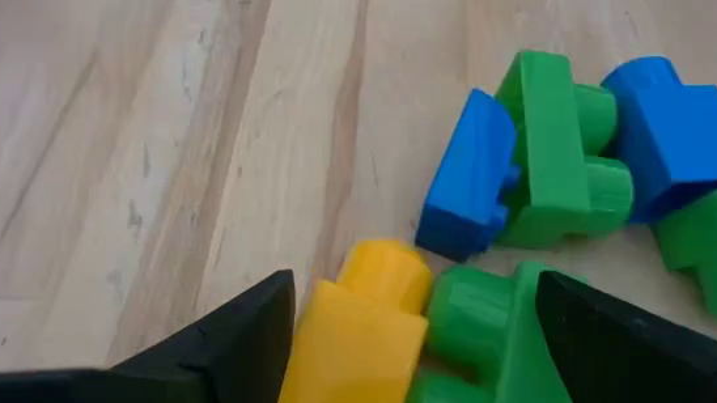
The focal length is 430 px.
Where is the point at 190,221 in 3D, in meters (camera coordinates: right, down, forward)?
(-0.055, 0.007, 0.142)

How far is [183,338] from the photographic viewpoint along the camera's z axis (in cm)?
7.1

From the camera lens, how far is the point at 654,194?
0.120 m

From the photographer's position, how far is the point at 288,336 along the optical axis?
0.316ft

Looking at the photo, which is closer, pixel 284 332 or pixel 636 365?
pixel 636 365

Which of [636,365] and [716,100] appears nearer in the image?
[636,365]

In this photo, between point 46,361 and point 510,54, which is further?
point 510,54

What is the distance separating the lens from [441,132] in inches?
6.20

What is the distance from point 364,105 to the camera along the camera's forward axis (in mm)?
165

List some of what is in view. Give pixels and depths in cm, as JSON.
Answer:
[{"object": "blue brick", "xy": [469, 175], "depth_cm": 11.4}, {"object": "yellow brick", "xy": [353, 332], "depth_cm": 9.7}]

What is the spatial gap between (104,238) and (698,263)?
187 millimetres

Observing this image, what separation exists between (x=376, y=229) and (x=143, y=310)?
0.245 feet

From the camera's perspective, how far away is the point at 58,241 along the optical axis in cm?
14.0

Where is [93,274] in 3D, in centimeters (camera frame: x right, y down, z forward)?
(-8.2, 2.3, 13.5)

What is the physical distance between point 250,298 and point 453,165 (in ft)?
0.208

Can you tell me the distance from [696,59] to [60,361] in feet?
0.843

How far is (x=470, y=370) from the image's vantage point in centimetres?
10.6

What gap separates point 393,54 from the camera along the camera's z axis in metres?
0.178
